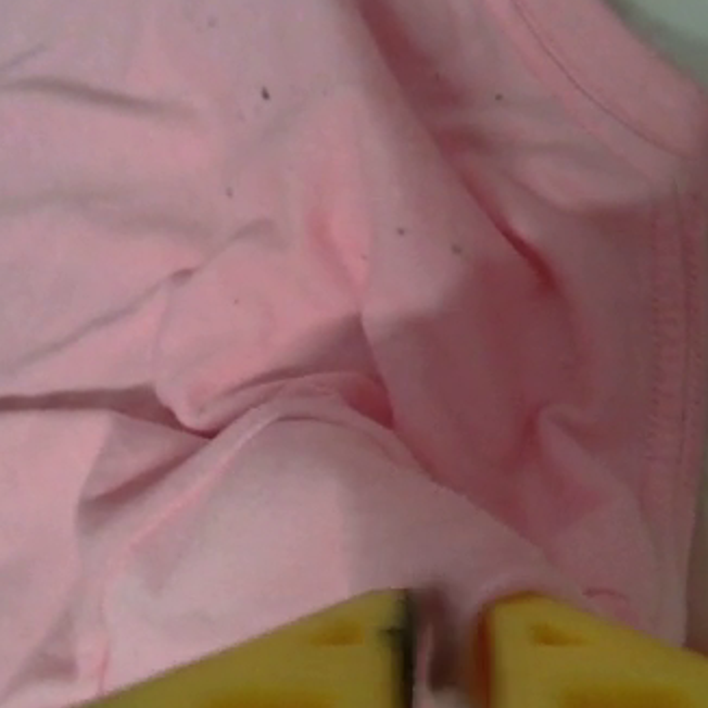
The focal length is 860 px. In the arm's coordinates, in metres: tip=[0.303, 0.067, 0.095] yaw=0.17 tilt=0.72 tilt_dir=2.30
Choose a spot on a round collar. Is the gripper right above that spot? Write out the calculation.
Round collar: pixel (583, 42)
Going straight down, the gripper lands at: (449, 631)
Gap right in the image ≈ -0.005 m, ignoring height (the point only appears right of the landing spot because of the viewpoint)
Gap up in the image ≈ 0.104 m
Image right, in the arm's axes = (cos(yaw), sin(yaw)) = (cos(0.17), sin(0.17)) = (0.986, 0.169)
Image up, in the arm's axes = (-sin(yaw), cos(yaw)) = (-0.169, 0.986)
Move = gap right × image right + gap up × image up = -0.005 × (0.986, 0.169) + 0.104 × (-0.169, 0.986) = (-0.023, 0.102) m
Goal = tip + move = (0.303, 0.067) + (-0.023, 0.102) = (0.280, 0.169) m
Distance to move = √((-0.023)² + 0.102²) = 0.105 m
Lined up (within 0.02 m)? 0.105 ≥ 0.02, so no
